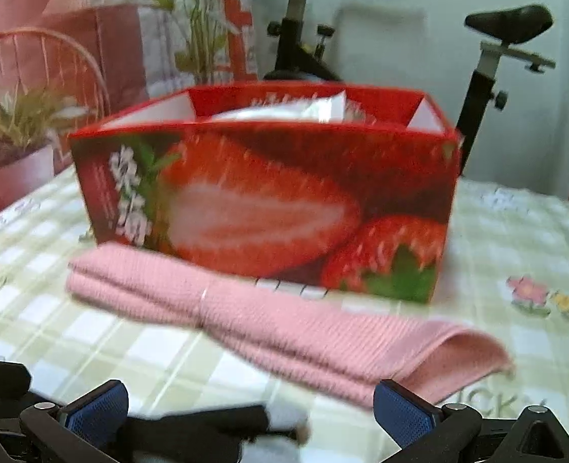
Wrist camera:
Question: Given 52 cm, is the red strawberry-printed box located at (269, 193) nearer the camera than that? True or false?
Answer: true

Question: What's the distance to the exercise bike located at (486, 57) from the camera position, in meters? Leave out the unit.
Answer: 0.800

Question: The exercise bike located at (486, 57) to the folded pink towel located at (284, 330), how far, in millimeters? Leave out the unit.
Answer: 941

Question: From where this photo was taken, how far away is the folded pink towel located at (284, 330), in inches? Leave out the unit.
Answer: 8.7

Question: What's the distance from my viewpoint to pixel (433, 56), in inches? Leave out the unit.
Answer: 43.9

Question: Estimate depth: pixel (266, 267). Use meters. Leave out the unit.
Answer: 0.293

